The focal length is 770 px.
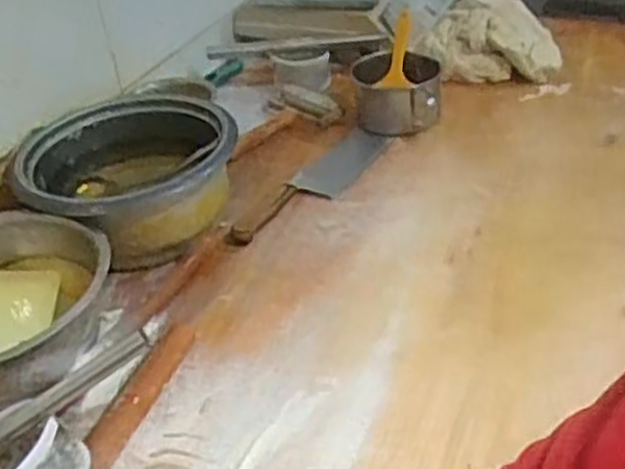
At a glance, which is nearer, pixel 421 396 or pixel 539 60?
pixel 421 396

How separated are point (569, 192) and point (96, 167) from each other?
541 mm

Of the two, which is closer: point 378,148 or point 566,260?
point 566,260

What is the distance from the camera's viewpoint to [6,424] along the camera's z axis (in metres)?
0.609

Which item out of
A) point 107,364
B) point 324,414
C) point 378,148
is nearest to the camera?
point 107,364

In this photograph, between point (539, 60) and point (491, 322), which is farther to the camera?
point (539, 60)

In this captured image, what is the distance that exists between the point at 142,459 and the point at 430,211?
399 millimetres

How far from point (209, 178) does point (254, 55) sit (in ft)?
0.828

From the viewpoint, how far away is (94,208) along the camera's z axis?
76.5cm

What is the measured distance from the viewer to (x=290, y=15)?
998 mm

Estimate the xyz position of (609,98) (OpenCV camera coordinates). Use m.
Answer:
(0.392, -0.179, 0.971)

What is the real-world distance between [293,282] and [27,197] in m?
0.275

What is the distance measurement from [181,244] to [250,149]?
162 millimetres

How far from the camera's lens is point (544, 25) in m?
0.966

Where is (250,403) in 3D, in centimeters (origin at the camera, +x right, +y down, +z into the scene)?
(-5.6, 15.5, 72.3)

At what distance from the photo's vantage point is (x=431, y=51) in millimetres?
958

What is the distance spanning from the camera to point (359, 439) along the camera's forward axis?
0.684 metres

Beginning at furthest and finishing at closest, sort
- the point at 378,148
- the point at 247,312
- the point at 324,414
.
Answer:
1. the point at 378,148
2. the point at 247,312
3. the point at 324,414

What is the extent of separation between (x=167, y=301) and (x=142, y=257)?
0.206ft

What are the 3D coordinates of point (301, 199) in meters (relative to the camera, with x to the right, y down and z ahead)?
(-0.012, -0.041, 0.894)

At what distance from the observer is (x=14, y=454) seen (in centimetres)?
67.7

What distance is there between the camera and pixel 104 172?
882mm

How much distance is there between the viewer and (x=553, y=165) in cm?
89.1
